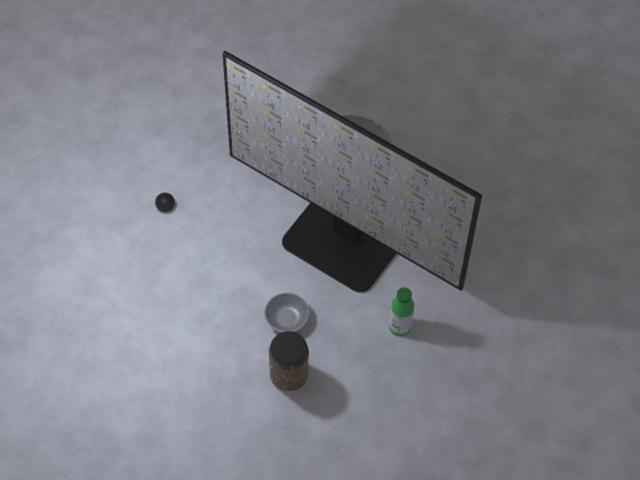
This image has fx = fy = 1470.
[request] Need depth of the bowl at (286, 312) from the camera. Answer in feet.
[reply] 9.9
[request] what is distance between the jar at (288, 361) and the bottle at (401, 313)
Answer in feet.
[reply] 0.8
[request] How far back from the lens is the ball at (165, 202), in feet?
[reply] 10.2
[request] Please give distance of the bowl at (286, 312) from the ball at (165, 202). Answer in feet.
[reply] 1.2
